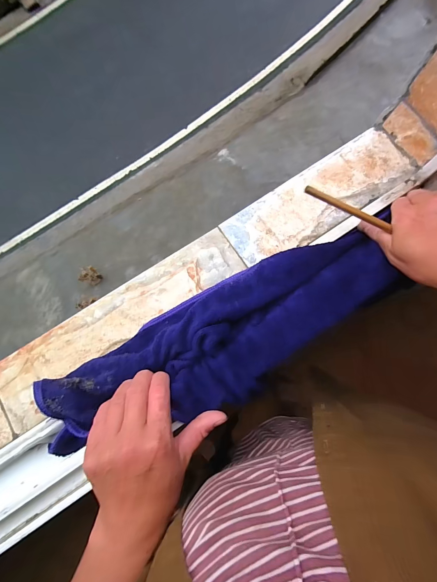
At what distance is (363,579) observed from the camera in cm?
14.2

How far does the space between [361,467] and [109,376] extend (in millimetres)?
217

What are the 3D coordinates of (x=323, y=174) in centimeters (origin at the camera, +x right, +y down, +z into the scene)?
(12.7, -14.1, 34.0)

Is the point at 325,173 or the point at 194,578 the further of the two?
the point at 325,173

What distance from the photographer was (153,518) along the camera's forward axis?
21.2cm

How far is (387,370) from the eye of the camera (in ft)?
4.073

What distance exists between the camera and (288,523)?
0.178m

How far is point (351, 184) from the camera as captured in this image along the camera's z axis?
1.098 feet

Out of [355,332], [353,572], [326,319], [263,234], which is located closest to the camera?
[353,572]

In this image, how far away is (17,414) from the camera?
28.9 cm

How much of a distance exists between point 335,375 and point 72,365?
126.2 cm

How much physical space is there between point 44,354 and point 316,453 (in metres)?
0.283

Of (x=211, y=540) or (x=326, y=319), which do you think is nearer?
(x=211, y=540)

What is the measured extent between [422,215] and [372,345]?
1.176 metres

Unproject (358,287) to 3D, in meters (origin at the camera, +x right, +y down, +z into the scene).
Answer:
(0.141, -0.004, 0.282)

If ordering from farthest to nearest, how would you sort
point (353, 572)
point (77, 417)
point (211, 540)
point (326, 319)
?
point (326, 319) → point (77, 417) → point (211, 540) → point (353, 572)

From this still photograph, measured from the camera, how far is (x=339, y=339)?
1305 mm

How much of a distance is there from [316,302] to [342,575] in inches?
7.71

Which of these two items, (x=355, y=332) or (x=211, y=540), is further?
(x=355, y=332)

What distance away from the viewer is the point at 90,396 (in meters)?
0.257

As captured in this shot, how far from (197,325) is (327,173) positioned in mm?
243

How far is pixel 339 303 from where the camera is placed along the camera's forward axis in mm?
280

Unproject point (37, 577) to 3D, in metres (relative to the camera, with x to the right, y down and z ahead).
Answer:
(-0.260, 0.414, 0.404)
